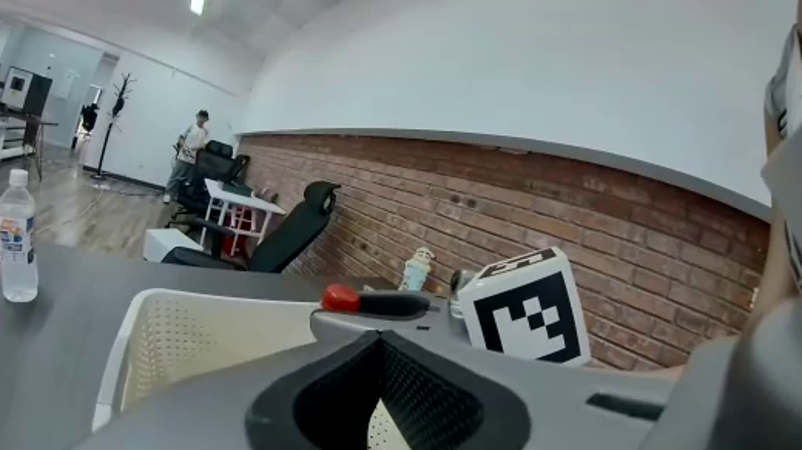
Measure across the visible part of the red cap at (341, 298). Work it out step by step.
Real size ≈ 3.4 cm
Edges: (322, 295), (360, 301)
Size in pixels = √((360 - 322)² + (301 - 295)²) = 38 px
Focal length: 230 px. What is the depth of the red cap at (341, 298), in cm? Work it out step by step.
Depth = focal length · real size / size in pixels = 230 · 3.4 / 38 = 20.6 cm
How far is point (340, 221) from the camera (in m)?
1.38
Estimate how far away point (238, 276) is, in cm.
58.0
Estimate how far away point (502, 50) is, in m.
0.73
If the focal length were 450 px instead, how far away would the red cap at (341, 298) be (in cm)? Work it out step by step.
Depth = focal length · real size / size in pixels = 450 · 3.4 / 38 = 40.3 cm
